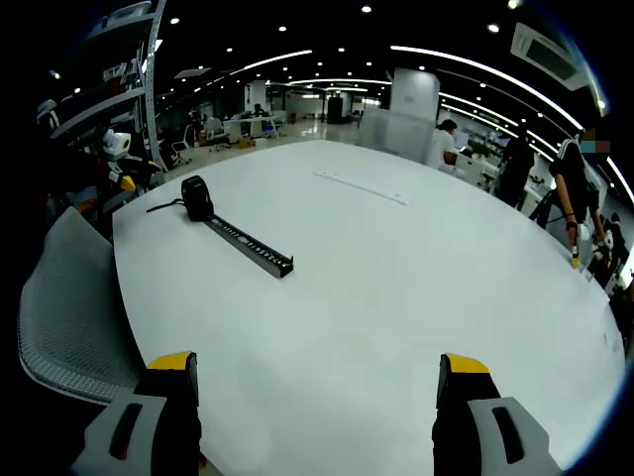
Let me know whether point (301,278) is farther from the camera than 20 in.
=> no
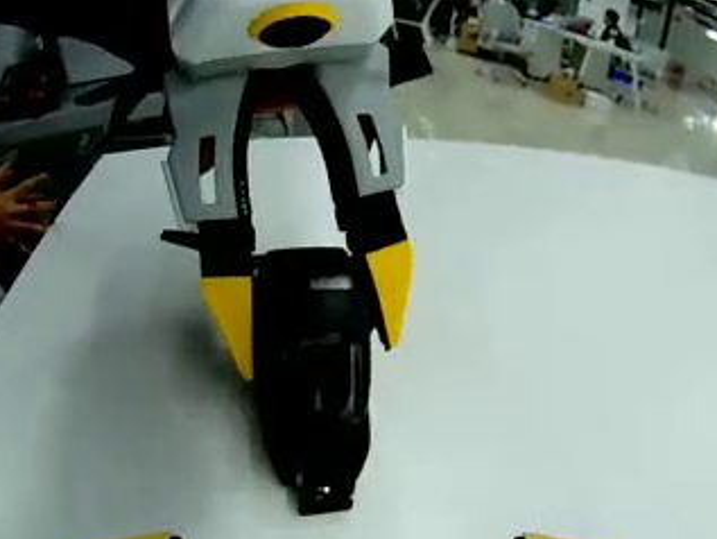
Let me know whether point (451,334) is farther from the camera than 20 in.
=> no
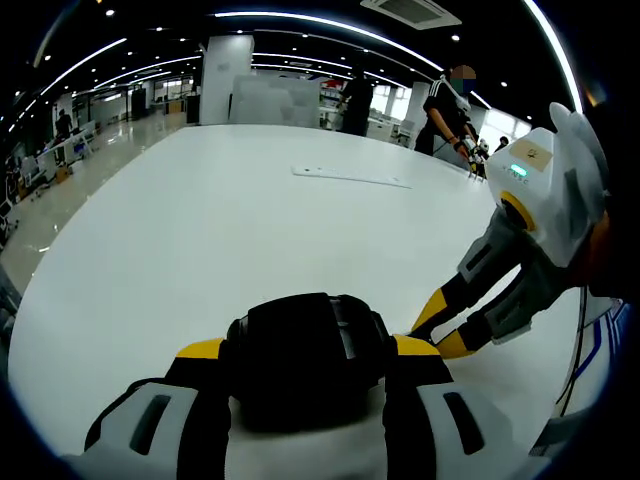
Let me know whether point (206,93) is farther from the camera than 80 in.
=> yes
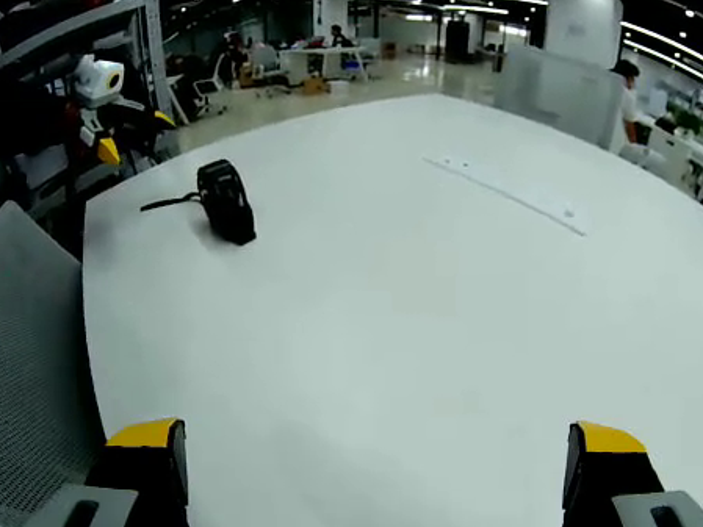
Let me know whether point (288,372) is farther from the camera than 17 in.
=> no
